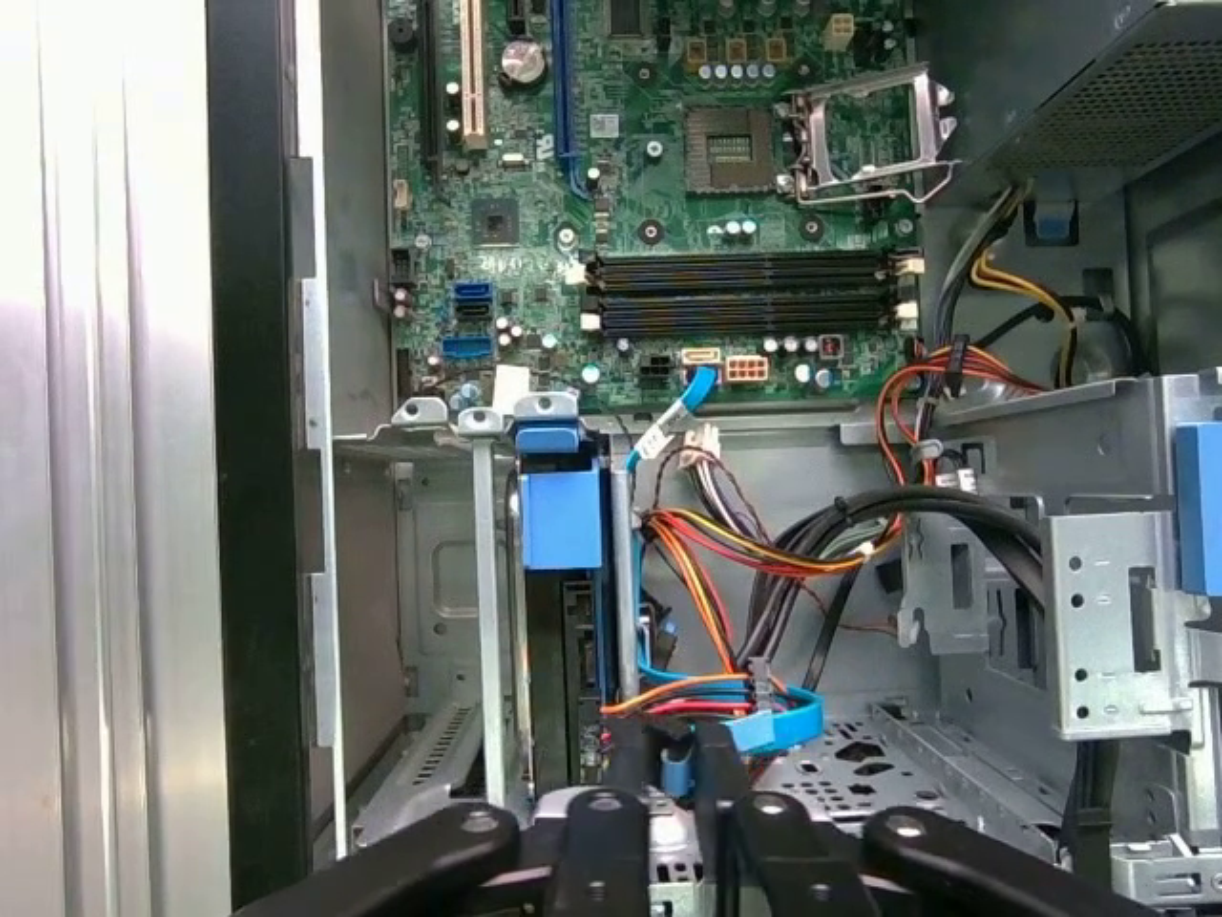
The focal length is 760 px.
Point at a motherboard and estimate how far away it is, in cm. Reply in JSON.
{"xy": [608, 230], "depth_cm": 35.9}
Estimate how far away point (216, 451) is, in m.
0.19
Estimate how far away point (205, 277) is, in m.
0.37
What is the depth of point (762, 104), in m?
0.36
